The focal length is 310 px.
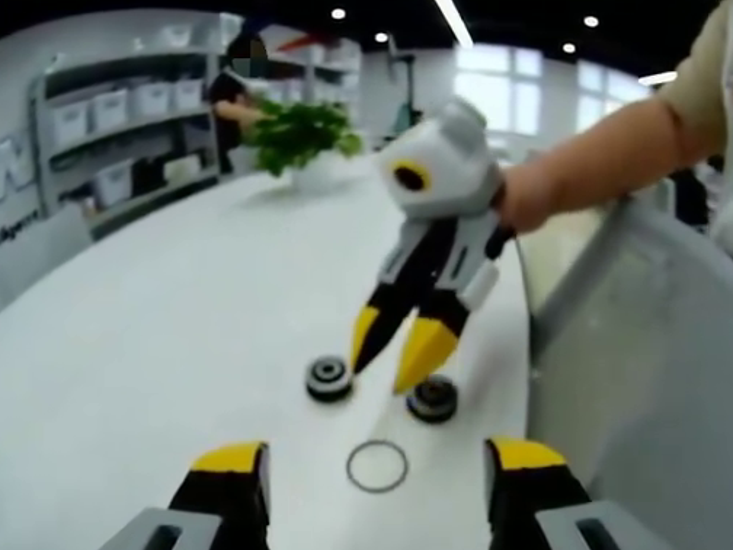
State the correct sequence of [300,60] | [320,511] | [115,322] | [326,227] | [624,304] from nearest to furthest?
[320,511], [624,304], [115,322], [326,227], [300,60]

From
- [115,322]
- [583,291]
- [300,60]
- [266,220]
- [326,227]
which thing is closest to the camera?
[583,291]

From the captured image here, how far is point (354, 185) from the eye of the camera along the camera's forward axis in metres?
0.960

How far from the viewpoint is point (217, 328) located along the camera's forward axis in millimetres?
342

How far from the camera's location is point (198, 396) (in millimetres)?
248

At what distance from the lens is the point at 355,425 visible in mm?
225

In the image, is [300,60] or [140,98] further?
[300,60]

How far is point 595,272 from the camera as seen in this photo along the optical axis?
0.266 m

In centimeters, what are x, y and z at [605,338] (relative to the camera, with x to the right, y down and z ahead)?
(22.8, 5.5, 22.6)

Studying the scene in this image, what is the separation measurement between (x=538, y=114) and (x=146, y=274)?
17.064 ft

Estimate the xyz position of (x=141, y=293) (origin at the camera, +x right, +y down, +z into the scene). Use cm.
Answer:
(-38.5, 2.2, 43.0)

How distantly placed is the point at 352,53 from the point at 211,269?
452.3 cm

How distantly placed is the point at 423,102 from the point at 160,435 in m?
5.316

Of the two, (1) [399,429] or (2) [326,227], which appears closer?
(1) [399,429]

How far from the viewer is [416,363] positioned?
0.557ft

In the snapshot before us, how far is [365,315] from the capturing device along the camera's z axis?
0.717ft

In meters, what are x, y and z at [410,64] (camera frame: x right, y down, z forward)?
(0.307, -1.517, 1.838)

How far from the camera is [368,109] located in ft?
15.397

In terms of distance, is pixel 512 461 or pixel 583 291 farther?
pixel 583 291

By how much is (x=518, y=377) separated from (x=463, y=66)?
17.301 feet

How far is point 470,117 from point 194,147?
2976 mm

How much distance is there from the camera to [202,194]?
3.628 feet

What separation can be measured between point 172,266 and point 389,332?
0.489 m
